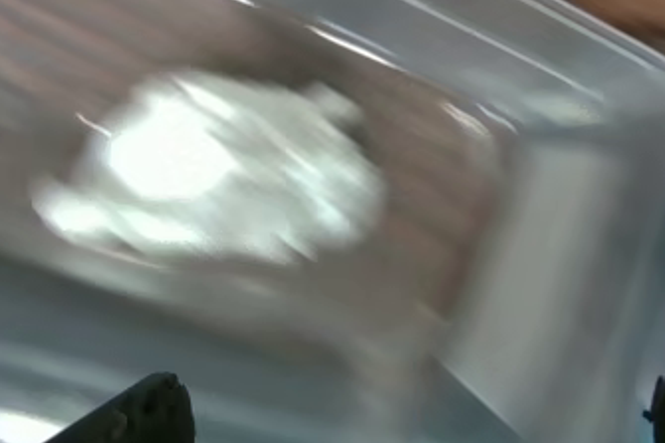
In camera coordinates, the foil wrapper at pixel (x=225, y=171) has a depth of 22.4 cm.
Along its longest axis, the foil wrapper at pixel (x=225, y=171) measures 10.3 cm.
For the foil wrapper at pixel (x=225, y=171), the width is 6.3 cm.
